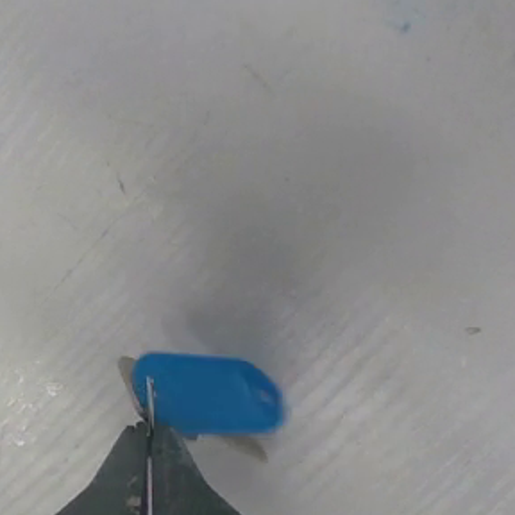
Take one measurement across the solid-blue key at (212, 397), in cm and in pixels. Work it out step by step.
True span ≈ 4.6 cm
Edge pixels: (119, 372), (285, 418)
Apparent span = √((285 - 119)² + (418 - 372)²) = 172 px
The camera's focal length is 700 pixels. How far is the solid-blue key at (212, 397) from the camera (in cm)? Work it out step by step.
Depth = focal length × true span / apparent span = 700 × 4.6 / 172 = 18.7 cm
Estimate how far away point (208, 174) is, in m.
0.178
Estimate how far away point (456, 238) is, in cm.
17.6
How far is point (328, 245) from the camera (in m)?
0.179
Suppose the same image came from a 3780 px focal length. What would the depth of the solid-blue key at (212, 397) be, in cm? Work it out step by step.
Depth = focal length × true span / apparent span = 3780 × 4.6 / 172 = 101.1 cm
